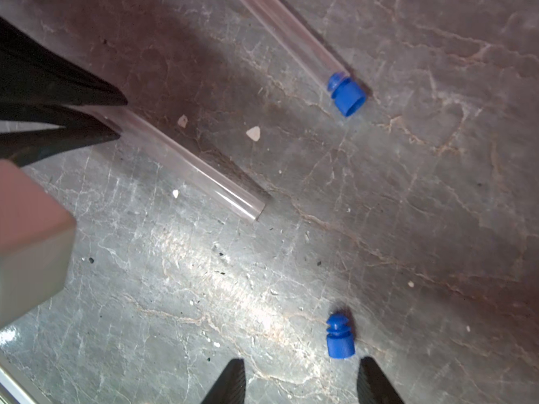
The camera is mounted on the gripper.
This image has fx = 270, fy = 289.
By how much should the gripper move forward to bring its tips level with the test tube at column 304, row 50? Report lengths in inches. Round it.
5 in.
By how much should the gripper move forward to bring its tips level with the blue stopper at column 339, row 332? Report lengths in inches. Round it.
2 in.
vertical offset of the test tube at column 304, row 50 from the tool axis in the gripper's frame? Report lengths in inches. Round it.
Up by 4 in.
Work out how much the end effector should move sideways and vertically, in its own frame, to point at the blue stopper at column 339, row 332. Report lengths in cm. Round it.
Right by 2 cm, down by 3 cm.
